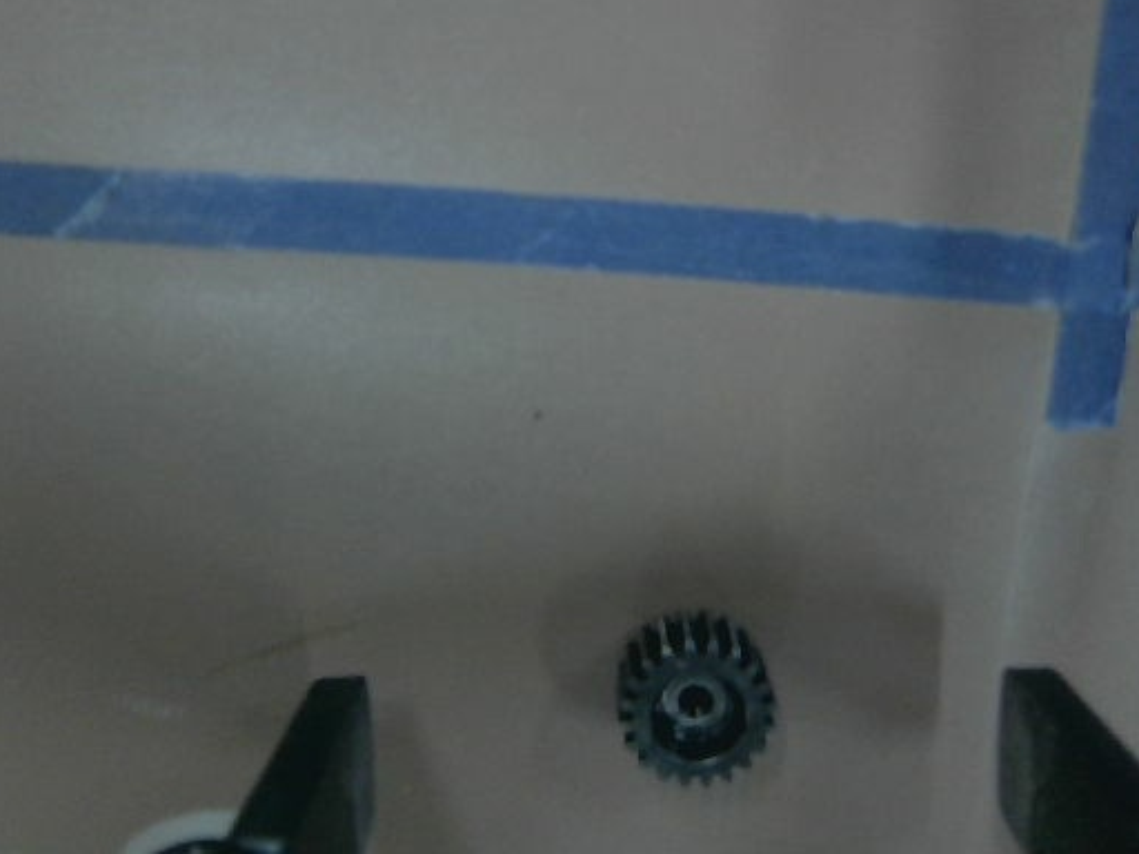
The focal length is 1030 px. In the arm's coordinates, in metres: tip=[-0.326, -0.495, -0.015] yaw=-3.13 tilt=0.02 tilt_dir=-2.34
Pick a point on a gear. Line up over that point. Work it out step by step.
Gear: pixel (692, 681)
Spot straight below the gripper: (677, 694)
Offset right in the image: about 0.001 m
Offset up in the image: about 0.008 m
Image right, in the arm's axes = (cos(yaw), sin(yaw)) = (cos(-3.13), sin(-3.13)) = (-1.000, -0.012)
Image up, in the arm's axes = (-sin(yaw), cos(yaw)) = (0.012, -1.000)
Move = offset right * image right + offset up * image up = 0.001 * (-1.000, -0.012) + 0.008 * (0.012, -1.000) = (-0.001, -0.008) m
Target = tip + move = (-0.326, -0.495) + (-0.001, -0.008) = (-0.327, -0.503) m
Distance to move = sqrt((-0.001)^2 + (-0.008)^2) = 0.008 m
Lined up to begin with (within 0.02 m)? 0.008 < 0.02, so yes
